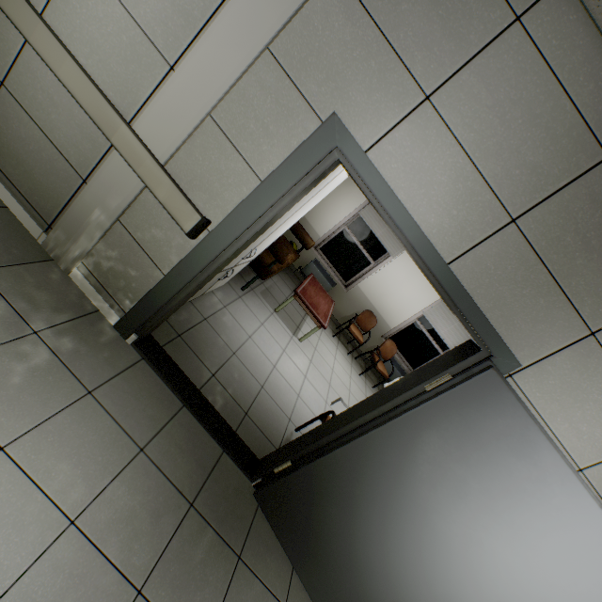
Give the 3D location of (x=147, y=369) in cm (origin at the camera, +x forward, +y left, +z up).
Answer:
(238, 121, -54)

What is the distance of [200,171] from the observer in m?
1.94

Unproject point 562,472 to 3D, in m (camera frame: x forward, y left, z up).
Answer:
(1.69, -1.47, -0.96)

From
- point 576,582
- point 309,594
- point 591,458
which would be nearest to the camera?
point 576,582

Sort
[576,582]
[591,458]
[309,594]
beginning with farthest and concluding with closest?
[309,594]
[591,458]
[576,582]

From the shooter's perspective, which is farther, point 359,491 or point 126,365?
point 126,365

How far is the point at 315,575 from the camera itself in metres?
2.25

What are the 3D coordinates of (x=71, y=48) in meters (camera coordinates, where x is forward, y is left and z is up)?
(1.89, 1.43, 1.58)

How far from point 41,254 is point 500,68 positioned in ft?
10.3

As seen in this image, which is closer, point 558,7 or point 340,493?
point 558,7

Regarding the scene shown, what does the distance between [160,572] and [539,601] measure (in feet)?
7.15

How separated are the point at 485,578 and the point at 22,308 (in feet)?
11.0

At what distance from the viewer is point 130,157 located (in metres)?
1.95

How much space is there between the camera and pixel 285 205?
6.19 feet

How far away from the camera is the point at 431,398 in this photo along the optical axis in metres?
1.94

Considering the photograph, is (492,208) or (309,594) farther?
(309,594)

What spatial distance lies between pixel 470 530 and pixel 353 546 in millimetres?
801

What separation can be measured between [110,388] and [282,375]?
2192 mm

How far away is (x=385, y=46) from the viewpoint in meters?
1.58

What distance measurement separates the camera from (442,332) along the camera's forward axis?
22.3 ft

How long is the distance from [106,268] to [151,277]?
0.38m

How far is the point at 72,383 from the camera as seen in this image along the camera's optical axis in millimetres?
1889

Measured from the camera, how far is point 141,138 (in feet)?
6.32
